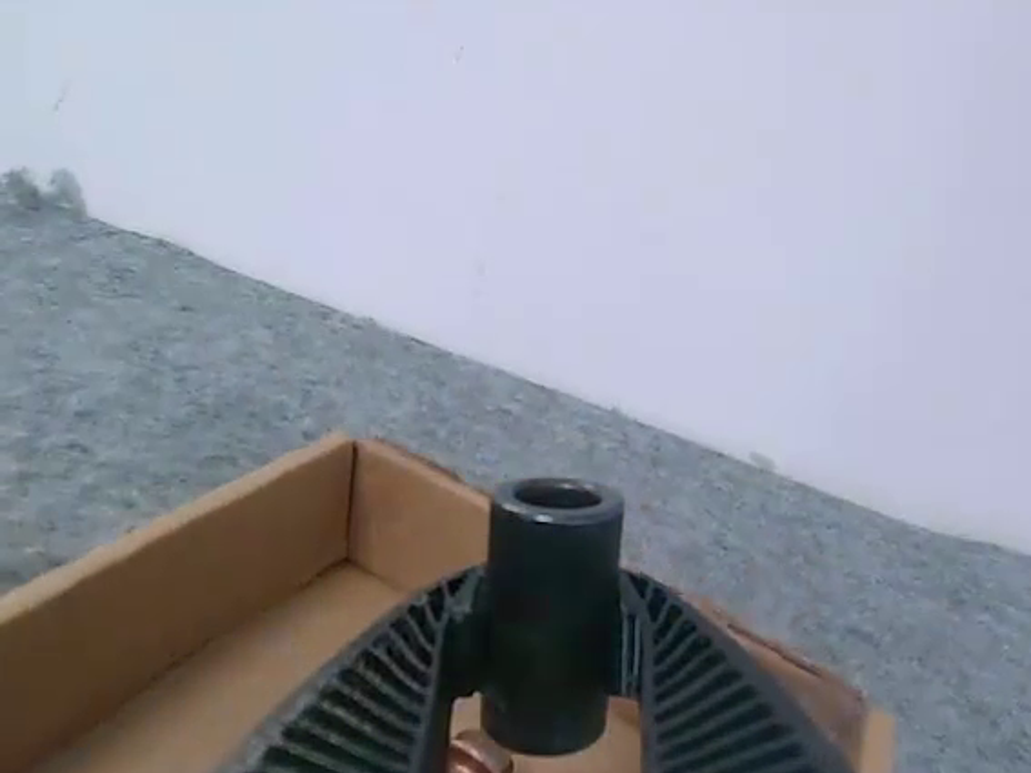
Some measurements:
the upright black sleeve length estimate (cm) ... 3.8
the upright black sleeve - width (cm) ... 1.9
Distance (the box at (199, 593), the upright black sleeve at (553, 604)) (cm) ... 11.4
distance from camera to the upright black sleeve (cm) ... 11.1
